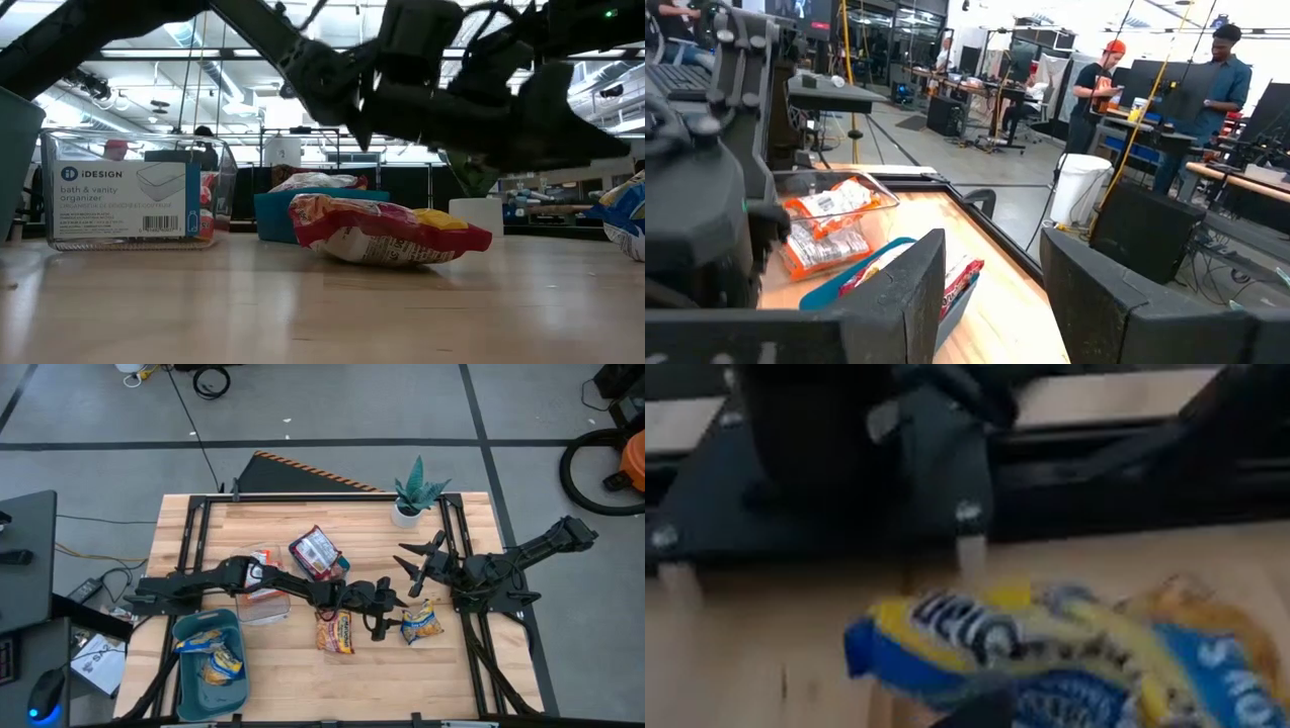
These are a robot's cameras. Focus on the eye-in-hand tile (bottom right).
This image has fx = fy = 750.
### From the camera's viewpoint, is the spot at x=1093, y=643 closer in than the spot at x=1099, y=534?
Yes.

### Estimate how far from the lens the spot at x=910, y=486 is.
0.313 meters.

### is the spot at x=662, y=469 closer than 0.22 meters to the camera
No.

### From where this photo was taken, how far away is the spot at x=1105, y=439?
0.362 meters.

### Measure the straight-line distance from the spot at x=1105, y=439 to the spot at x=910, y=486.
0.105 meters.

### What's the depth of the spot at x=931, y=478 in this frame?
0.316 meters.

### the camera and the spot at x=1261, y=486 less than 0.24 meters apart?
No.

